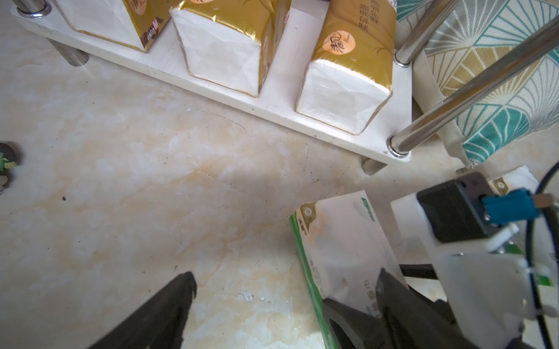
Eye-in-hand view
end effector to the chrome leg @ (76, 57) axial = 25.1 centimeters
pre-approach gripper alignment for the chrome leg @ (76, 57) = left 28.8 centimeters and up 9.9 centimeters
